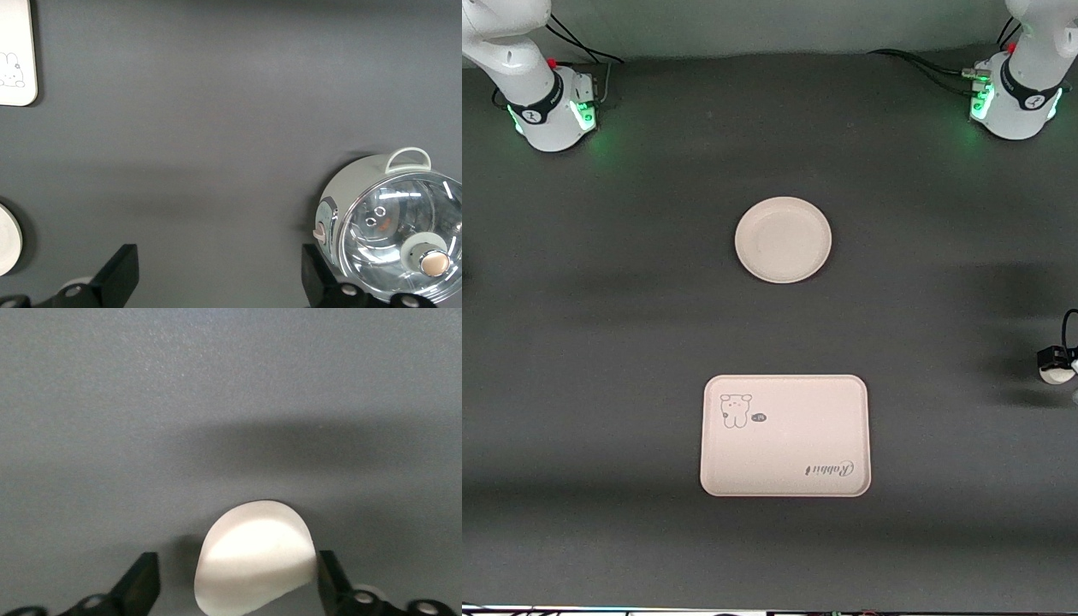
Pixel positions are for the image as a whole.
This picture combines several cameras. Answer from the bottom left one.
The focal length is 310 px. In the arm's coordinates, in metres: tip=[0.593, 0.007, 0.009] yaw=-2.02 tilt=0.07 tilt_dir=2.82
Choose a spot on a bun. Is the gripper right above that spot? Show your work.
Bun: at (253, 559)
Going straight down, the gripper lands at: (239, 574)
Offset right in the image: about 0.008 m
Offset up in the image: about 0.020 m
Image right, in the arm's axes = (cos(yaw), sin(yaw)) = (cos(-2.02), sin(-2.02)) = (-0.434, -0.901)
Image up, in the arm's axes = (-sin(yaw), cos(yaw)) = (0.901, -0.434)
Move = offset right * image right + offset up * image up = 0.008 * (-0.434, -0.901) + 0.020 * (0.901, -0.434) = (0.015, -0.016) m
Target = tip + move = (0.593, 0.007) + (0.015, -0.016) = (0.608, -0.009) m
Length of the move = sqrt(0.015^2 + (-0.016)^2) = 0.022 m
Lined up (within 0.02 m)? 0.022 >= 0.02, so no
